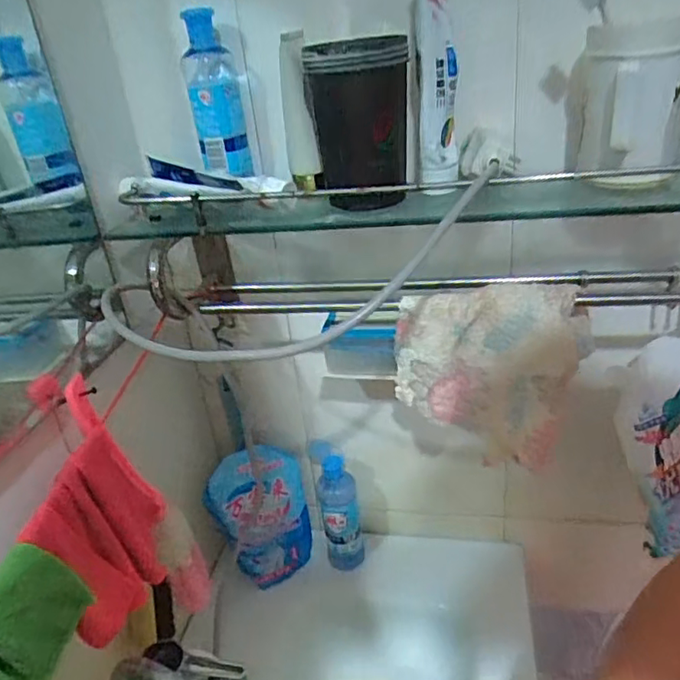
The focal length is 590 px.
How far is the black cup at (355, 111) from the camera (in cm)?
50.9
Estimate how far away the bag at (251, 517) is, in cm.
77.1
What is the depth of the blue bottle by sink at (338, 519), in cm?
76.4
